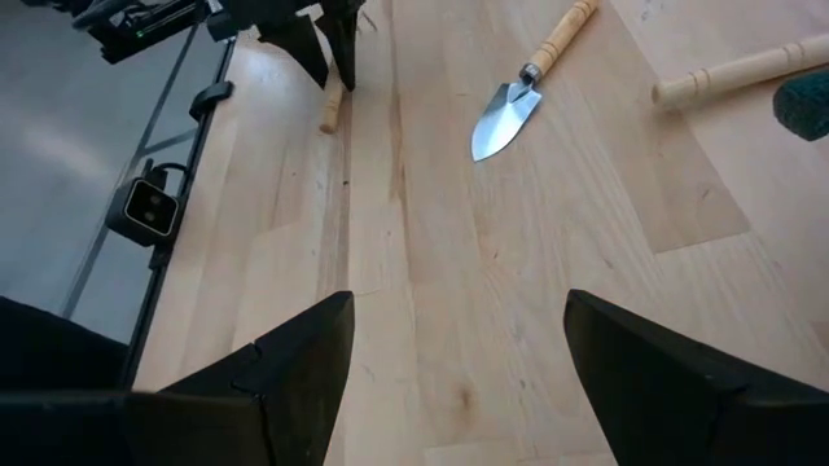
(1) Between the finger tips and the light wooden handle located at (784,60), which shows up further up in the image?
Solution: the light wooden handle located at (784,60)
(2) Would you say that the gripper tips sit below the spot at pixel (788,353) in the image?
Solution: no
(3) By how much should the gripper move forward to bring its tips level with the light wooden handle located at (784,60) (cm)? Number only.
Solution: 16
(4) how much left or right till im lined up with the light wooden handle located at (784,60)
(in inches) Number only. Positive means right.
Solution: 8
